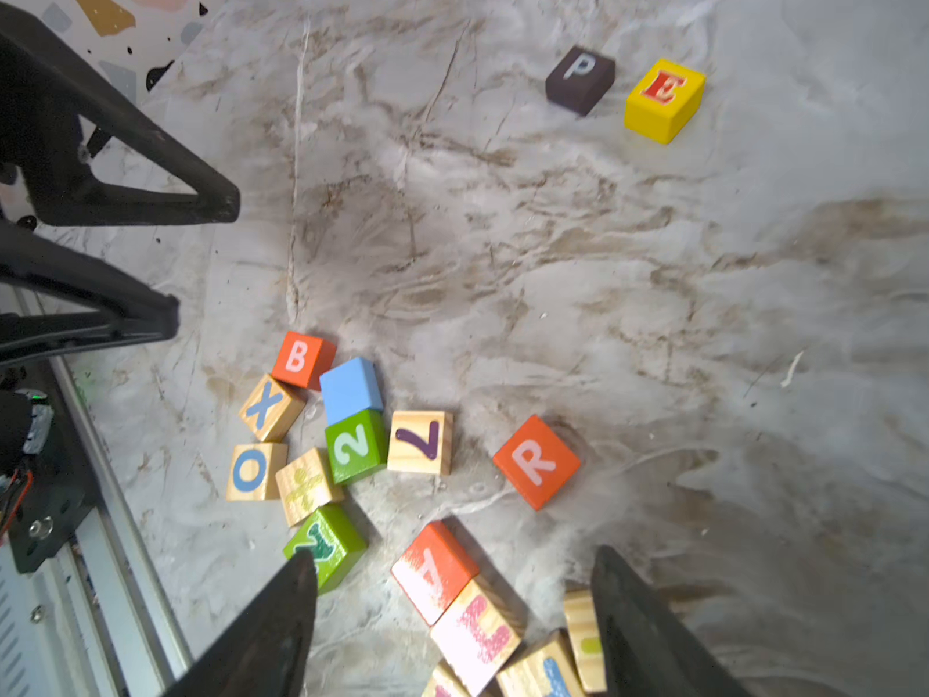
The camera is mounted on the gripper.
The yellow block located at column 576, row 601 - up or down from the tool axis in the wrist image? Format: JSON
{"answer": "down"}
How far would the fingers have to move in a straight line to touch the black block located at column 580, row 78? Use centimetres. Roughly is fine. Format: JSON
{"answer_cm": 25}
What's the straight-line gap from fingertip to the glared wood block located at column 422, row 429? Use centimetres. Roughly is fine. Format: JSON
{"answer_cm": 11}
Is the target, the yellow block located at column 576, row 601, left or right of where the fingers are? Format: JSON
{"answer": "right"}
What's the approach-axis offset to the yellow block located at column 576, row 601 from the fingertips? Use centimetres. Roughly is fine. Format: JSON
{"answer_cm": 4}
